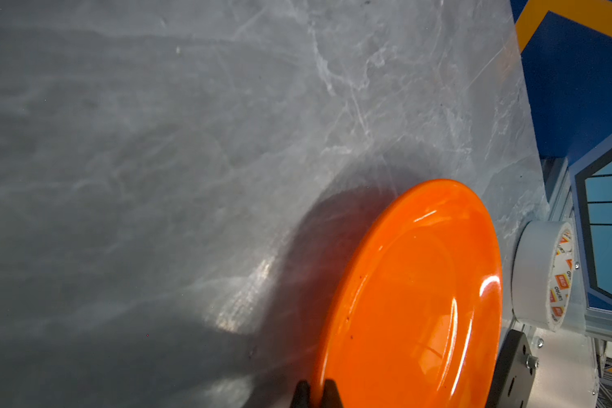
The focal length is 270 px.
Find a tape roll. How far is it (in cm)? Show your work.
Position in the image: (545, 275)
Edges: (536, 325), (549, 221)
Span in the image = √((549 - 536)² + (325 - 221)²) = 105 px
Real span ≈ 8.5 cm
Distance from the camera = focal length × real span / span in the image = 270 × 8.5 / 105 = 21.9 cm
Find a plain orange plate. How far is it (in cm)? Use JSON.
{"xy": [412, 316], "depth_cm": 14.1}
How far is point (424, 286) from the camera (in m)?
0.145
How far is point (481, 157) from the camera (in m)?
0.187
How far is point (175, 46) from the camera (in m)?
0.074
